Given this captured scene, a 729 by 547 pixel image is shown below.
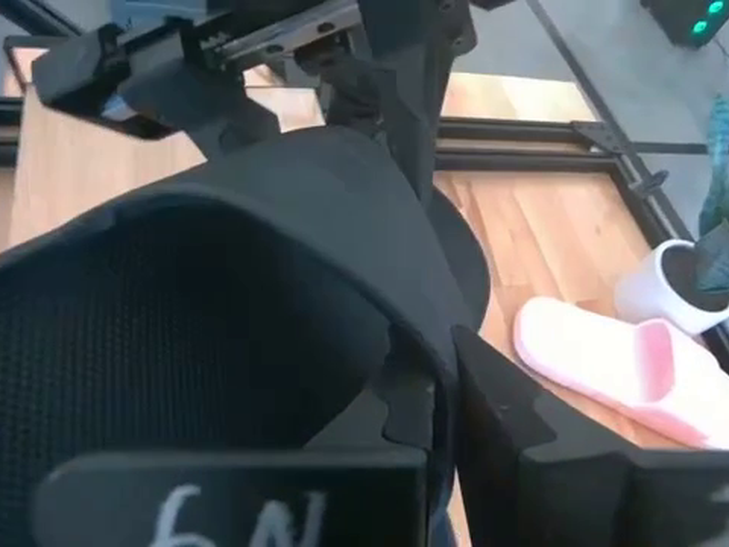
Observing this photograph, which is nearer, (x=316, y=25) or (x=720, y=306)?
(x=316, y=25)

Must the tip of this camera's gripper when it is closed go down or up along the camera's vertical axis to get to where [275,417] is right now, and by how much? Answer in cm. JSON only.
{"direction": "down", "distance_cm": 2.1}

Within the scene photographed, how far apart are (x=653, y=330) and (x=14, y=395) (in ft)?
1.652

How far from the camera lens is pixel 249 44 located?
173 millimetres

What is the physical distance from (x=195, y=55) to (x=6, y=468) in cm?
13.1

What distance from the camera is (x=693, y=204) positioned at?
86.91 inches

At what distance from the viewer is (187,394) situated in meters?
0.125

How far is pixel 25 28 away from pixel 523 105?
23.20 inches

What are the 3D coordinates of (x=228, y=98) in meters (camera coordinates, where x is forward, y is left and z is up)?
(0.178, 0.048, 0.063)

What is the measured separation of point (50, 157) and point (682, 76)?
346.5cm

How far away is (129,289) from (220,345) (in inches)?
1.07

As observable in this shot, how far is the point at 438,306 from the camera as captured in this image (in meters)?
0.095

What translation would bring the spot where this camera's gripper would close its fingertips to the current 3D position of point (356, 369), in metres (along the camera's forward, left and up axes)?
(0.030, 0.020, -0.009)

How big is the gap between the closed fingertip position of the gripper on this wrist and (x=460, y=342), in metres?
0.014

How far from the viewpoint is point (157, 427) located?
11.9 cm

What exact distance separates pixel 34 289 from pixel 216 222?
0.041 metres

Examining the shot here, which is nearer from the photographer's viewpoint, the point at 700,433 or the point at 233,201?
the point at 233,201

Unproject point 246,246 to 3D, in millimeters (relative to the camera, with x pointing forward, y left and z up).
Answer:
(133, 31, 7)

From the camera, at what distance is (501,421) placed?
0.064 metres

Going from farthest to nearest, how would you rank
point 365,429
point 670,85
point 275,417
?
point 670,85
point 275,417
point 365,429

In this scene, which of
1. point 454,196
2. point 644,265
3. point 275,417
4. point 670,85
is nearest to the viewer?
point 275,417

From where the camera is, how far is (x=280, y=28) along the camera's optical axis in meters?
0.167

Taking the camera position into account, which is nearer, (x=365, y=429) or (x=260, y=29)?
(x=365, y=429)

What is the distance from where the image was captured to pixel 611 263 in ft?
1.866

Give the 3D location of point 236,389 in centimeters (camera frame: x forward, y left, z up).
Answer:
(13.2, 3.4, -3.1)

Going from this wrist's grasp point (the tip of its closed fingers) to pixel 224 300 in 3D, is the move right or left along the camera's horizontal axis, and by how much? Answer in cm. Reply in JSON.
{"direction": "left", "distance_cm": 5.4}

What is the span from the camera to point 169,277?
0.405ft
